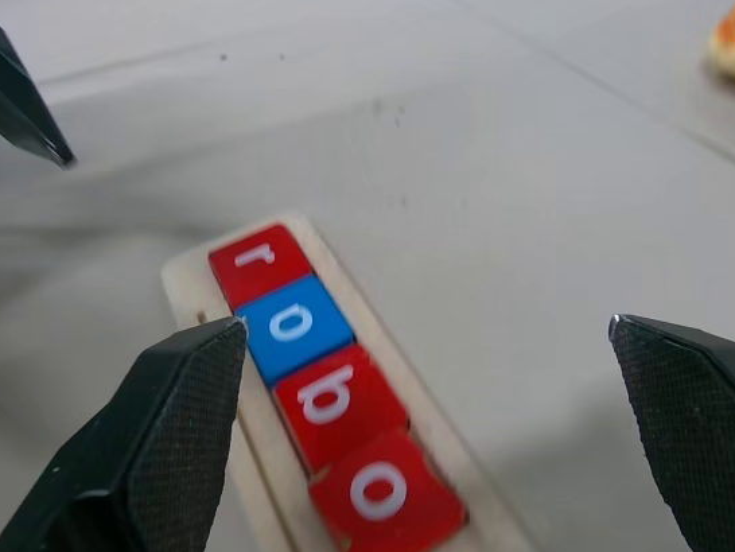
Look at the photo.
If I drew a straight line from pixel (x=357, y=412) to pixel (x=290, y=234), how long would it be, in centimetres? 8.0 cm
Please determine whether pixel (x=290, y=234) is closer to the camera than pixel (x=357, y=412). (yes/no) No
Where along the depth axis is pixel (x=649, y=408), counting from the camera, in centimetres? 8.9 cm
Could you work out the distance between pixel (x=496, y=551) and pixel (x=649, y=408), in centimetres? 6.4 cm
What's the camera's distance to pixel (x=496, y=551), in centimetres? 13.0 cm
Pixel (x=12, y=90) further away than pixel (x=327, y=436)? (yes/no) Yes
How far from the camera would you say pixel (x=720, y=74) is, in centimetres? 26.0 cm
